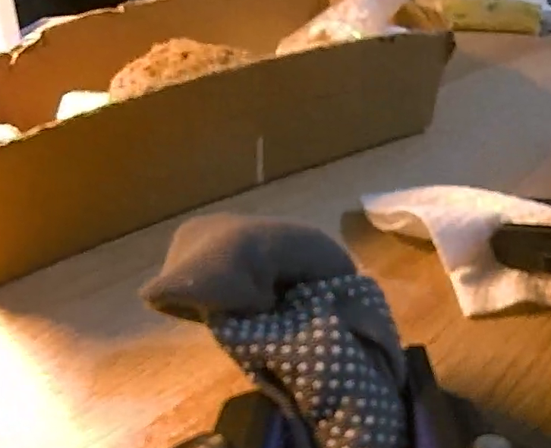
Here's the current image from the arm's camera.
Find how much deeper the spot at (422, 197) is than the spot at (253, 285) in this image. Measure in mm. 84
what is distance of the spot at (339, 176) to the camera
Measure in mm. 227
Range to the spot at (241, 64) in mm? 167
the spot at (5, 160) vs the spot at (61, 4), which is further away spot at (61, 4)
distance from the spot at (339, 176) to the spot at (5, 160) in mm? 152
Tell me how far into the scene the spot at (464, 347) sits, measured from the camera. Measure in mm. 150
